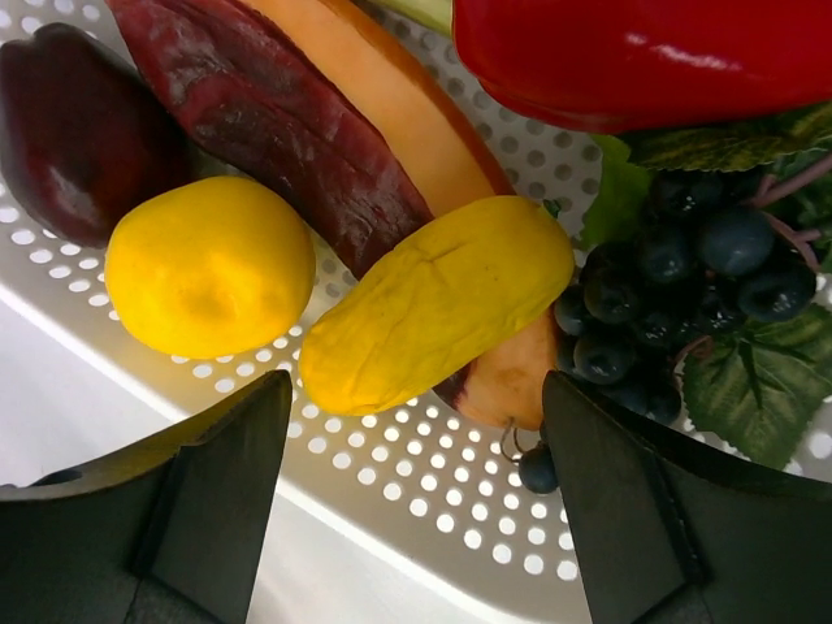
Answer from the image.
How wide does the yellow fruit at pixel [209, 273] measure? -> 7.6 cm.
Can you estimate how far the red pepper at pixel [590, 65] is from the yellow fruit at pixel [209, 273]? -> 13.7 cm.
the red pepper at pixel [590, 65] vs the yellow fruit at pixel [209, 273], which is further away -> The yellow fruit.
